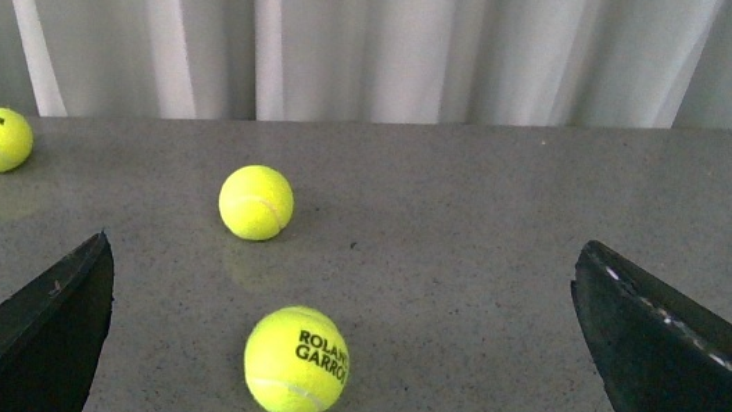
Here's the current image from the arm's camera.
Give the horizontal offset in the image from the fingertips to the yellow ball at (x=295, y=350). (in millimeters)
left: 4 mm
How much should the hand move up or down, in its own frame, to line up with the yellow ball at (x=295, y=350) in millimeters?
down: 212 mm
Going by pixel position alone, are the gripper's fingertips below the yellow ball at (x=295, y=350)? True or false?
false
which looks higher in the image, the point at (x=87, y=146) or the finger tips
the point at (x=87, y=146)
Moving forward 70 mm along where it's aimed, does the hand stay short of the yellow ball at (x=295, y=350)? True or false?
true
